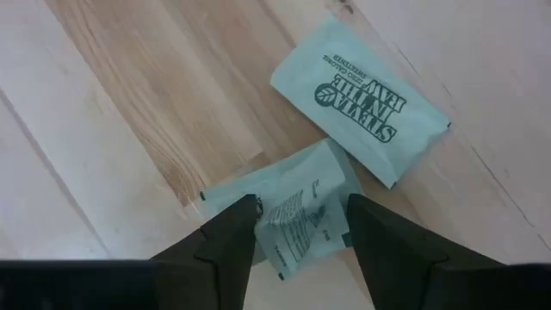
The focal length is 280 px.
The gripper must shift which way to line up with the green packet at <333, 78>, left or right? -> right
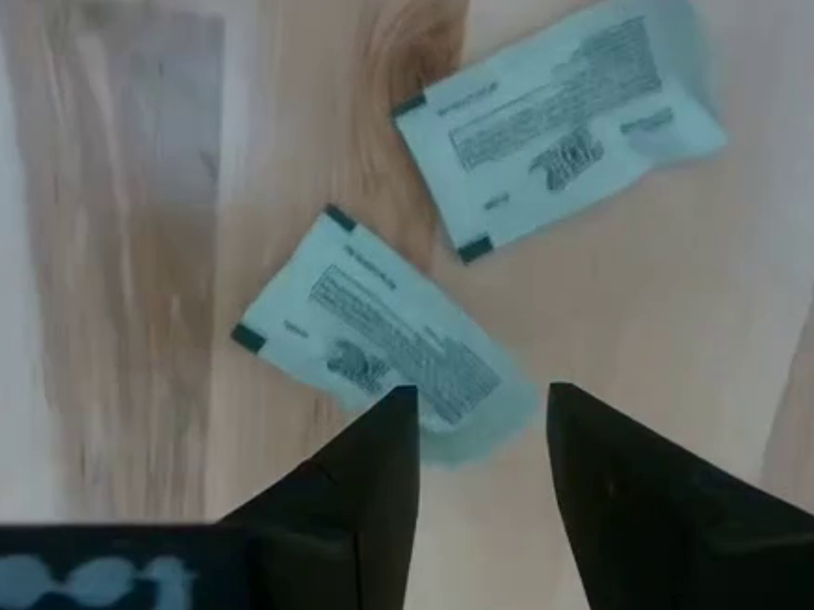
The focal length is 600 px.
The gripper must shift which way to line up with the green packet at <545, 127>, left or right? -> right
